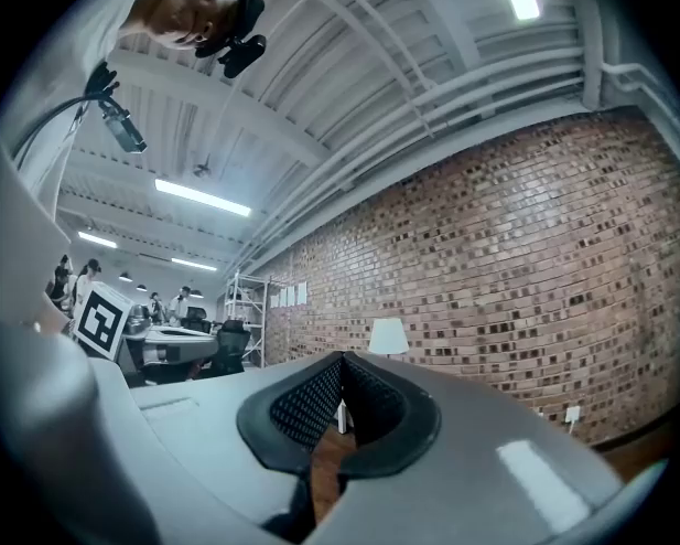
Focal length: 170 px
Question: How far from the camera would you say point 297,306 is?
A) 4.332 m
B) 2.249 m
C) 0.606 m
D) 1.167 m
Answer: B

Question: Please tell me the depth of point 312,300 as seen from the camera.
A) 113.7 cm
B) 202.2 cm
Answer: B

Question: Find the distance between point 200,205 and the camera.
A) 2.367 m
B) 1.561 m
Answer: A

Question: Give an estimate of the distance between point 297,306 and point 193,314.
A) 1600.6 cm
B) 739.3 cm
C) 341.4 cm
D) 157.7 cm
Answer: D

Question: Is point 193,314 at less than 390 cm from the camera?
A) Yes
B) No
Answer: A

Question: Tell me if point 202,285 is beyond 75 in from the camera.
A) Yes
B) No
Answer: A

